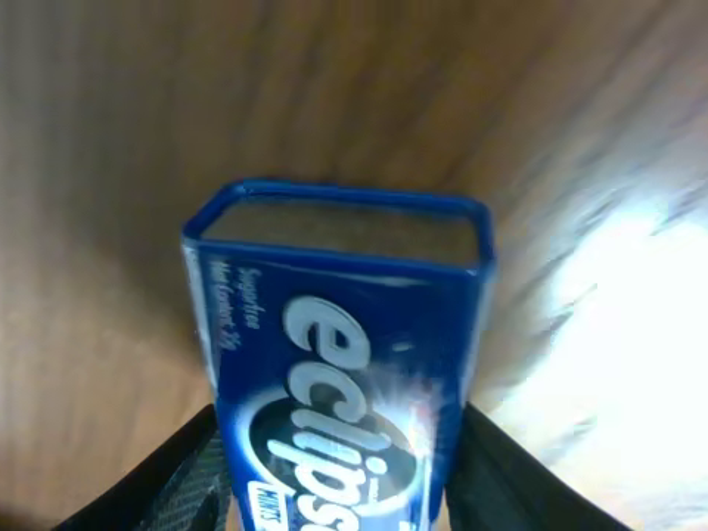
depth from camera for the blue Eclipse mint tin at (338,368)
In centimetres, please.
Close to 6.7 cm.

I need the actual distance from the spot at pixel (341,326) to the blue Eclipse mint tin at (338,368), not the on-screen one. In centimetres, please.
It comes to 0.7 cm.

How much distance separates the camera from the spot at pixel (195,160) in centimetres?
The spot at pixel (195,160) sits about 7.6 cm away.

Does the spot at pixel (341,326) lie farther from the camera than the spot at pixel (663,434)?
no

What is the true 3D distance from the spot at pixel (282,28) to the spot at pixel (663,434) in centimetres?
They're about 9.5 cm apart.

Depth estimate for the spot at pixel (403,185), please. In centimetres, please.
Somewhere near 7.2 cm.

